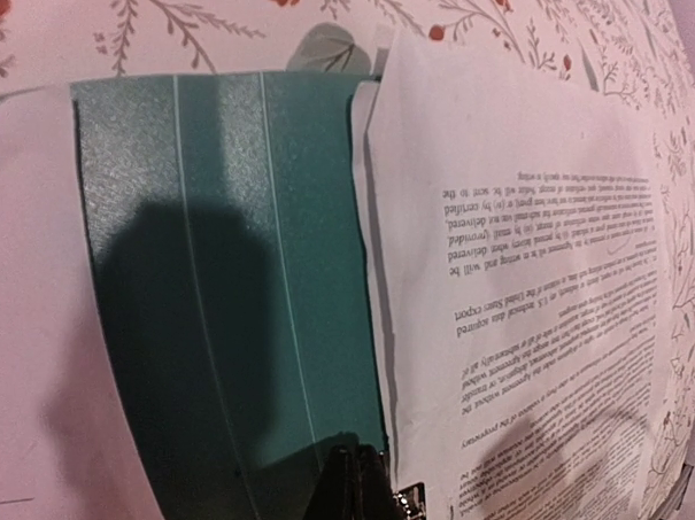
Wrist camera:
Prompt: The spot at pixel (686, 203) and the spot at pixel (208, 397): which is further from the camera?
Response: the spot at pixel (686, 203)

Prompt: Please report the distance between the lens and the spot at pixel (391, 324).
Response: 9.9cm

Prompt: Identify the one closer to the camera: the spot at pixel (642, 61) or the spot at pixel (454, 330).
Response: the spot at pixel (454, 330)

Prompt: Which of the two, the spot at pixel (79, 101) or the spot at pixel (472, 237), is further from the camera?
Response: the spot at pixel (472, 237)

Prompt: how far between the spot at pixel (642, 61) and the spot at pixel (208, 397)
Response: 32.7cm

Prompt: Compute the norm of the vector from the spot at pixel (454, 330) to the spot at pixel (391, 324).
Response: 2.1cm

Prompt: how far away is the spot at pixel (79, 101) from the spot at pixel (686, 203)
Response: 38.1cm

